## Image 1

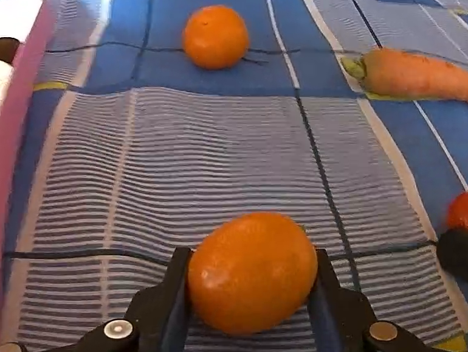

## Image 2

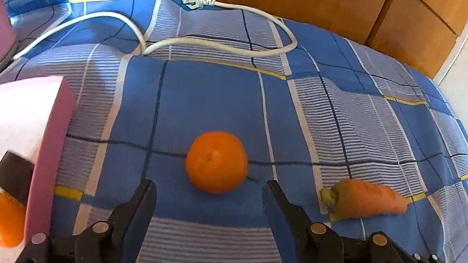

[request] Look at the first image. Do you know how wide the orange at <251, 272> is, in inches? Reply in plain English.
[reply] The breadth of the orange at <251, 272> is about 1.5 inches.
